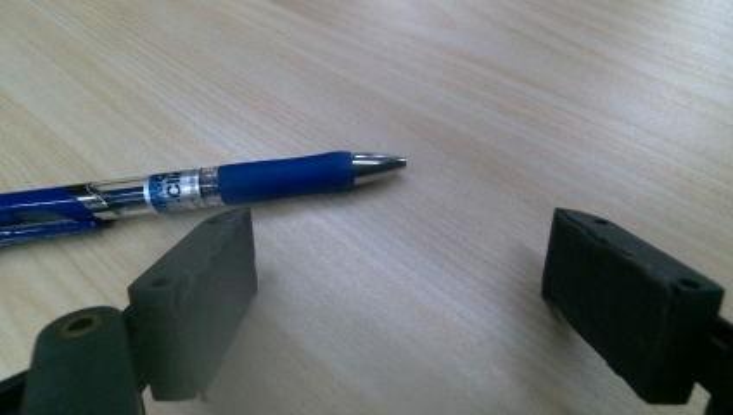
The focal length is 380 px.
> Straight-line distance, the spot at pixel (47, 123) to the pen near (215, 185)? Report lengths in metres. Just the number.
0.078
> Straight-line distance, the spot at pixel (31, 256) to the spot at pixel (358, 267)? Report lengths in metres. Just the number.
0.095
> Straight-line distance, the spot at pixel (30, 177) to the spot at pixel (688, 377)? Report lengths in metres. Just the number.
0.177
